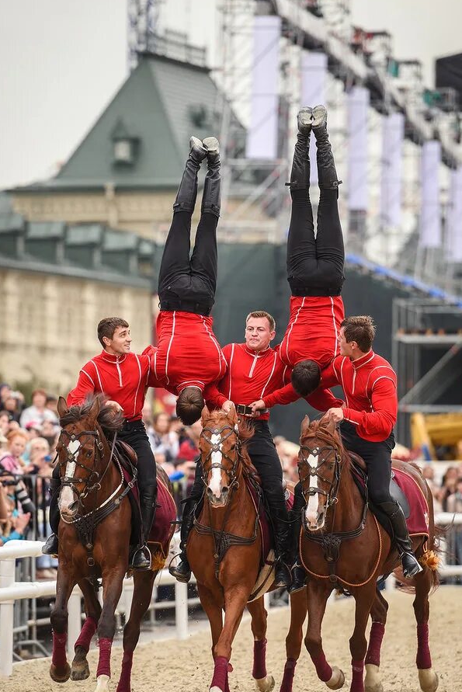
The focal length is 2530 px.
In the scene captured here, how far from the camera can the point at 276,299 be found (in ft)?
197

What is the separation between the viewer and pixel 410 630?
27060 millimetres

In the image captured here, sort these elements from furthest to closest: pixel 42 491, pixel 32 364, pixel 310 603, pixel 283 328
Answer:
pixel 32 364 > pixel 283 328 > pixel 42 491 > pixel 310 603

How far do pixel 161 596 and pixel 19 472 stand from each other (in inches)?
203

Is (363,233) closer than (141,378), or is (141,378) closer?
(141,378)

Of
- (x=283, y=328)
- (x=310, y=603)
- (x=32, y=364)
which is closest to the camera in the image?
(x=310, y=603)

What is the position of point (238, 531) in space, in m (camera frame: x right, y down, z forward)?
(0.05, 1.22, 16.67)

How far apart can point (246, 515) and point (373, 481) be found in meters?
1.30

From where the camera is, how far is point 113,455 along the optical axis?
1728 centimetres

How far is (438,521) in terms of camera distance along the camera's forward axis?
30921 mm

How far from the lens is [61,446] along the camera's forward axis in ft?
53.7

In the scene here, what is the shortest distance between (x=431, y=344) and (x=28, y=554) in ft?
154

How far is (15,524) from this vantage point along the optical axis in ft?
73.6

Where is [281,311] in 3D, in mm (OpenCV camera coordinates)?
(1188, -823, 59594)

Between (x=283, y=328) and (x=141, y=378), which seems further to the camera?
(x=283, y=328)

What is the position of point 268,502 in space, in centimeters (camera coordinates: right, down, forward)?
(26, 109, 1764)

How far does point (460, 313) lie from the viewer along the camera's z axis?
67.7 m

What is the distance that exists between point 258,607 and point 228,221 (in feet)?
140

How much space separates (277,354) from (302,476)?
1.94 meters

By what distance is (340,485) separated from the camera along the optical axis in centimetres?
1688

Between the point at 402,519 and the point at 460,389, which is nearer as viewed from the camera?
the point at 402,519

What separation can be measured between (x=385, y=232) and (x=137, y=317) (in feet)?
26.6

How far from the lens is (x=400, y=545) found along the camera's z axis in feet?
59.4
